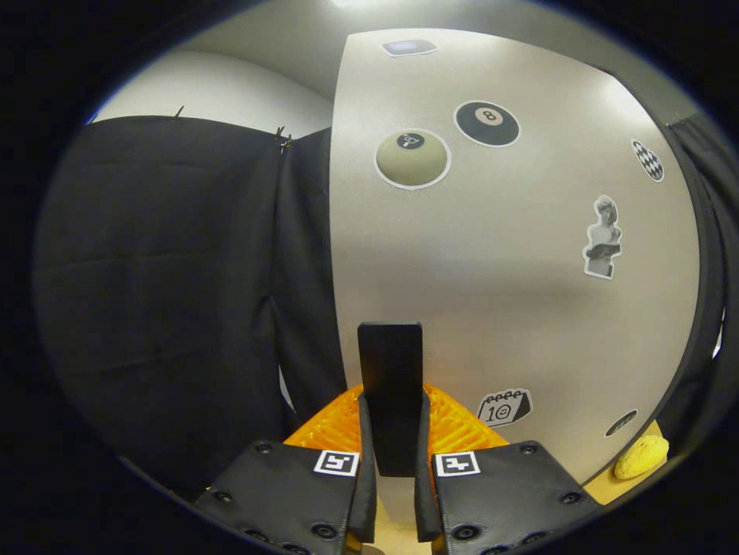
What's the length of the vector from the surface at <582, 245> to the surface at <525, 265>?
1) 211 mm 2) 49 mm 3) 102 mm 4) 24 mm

2

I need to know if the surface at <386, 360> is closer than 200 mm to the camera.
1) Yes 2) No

1

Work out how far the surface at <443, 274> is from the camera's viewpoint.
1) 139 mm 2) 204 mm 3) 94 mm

1

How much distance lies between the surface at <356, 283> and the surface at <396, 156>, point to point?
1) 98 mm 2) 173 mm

1

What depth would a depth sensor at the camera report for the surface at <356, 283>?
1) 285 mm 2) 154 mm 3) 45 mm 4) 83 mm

2

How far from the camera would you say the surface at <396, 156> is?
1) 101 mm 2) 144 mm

2

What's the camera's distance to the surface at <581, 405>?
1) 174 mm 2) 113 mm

2

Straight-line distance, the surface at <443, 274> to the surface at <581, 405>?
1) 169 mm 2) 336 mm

1

